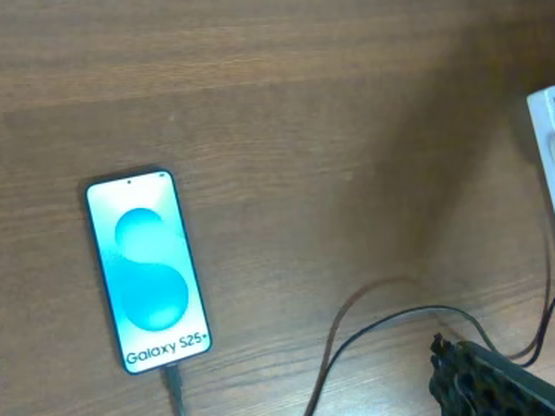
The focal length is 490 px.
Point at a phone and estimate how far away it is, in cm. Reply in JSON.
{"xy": [156, 304], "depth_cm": 40.2}
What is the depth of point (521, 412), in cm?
7.6
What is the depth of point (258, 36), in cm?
48.0
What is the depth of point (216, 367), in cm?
41.8
